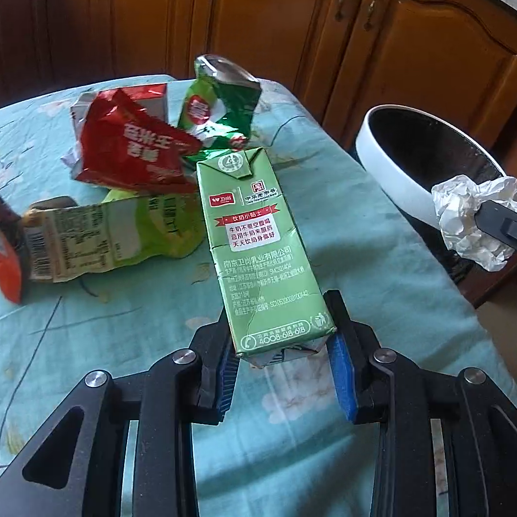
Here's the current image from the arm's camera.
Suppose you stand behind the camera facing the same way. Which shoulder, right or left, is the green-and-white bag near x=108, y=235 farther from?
right
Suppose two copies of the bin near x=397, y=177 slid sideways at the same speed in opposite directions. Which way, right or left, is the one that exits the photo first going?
right
